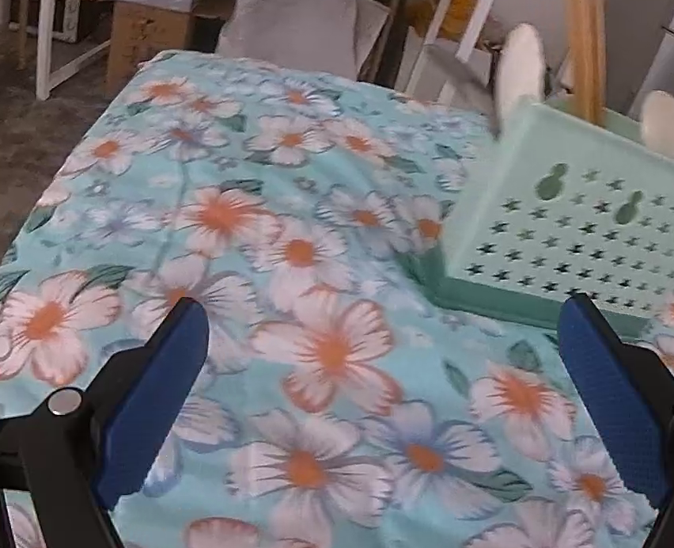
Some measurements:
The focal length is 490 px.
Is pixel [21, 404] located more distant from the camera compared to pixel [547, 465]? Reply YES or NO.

NO

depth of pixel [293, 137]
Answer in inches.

Estimated at 14.2 inches.

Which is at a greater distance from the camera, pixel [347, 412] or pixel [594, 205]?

Pixel [594, 205] sits farther back.

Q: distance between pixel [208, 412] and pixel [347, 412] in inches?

Around 2.4 inches, point to point.

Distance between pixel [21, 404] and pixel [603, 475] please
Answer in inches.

roughly 10.9 inches

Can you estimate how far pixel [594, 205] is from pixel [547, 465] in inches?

The distance is about 5.8 inches.

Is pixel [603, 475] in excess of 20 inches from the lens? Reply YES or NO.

NO

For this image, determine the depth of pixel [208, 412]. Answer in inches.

I'd estimate 7.6 inches.

